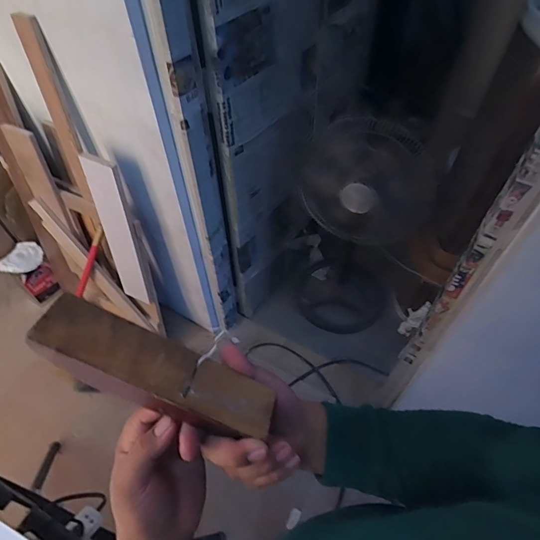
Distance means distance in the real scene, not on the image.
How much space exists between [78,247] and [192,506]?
116.6cm

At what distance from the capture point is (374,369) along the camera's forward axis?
4.943 ft

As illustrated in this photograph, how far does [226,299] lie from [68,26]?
0.974 metres

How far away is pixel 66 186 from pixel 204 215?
484mm

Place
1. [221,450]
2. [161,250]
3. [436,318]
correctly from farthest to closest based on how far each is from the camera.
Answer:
1. [161,250]
2. [436,318]
3. [221,450]

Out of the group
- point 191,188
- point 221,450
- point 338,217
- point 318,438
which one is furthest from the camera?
point 338,217

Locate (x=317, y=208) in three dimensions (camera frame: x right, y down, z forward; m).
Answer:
(0.153, -0.197, 1.215)

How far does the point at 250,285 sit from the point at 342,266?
493 mm

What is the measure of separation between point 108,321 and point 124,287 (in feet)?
3.754

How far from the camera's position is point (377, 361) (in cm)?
152.4

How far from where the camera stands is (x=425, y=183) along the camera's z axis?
42.24 inches

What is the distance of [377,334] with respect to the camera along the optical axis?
1601 millimetres

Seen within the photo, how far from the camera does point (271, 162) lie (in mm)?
1221

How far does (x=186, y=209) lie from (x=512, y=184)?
81.6cm

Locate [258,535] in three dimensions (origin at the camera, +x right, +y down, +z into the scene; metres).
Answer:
(-0.037, 0.838, 1.194)

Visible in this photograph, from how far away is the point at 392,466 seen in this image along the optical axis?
371mm

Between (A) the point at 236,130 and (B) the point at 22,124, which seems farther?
(B) the point at 22,124

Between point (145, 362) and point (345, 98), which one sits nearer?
point (145, 362)

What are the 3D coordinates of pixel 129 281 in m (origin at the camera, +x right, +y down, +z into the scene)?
(-0.488, 0.039, 1.320)

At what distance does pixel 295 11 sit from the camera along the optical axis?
96.4 centimetres

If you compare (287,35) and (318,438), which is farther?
(287,35)

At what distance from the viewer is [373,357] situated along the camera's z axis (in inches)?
60.59

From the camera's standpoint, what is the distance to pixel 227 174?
1096mm
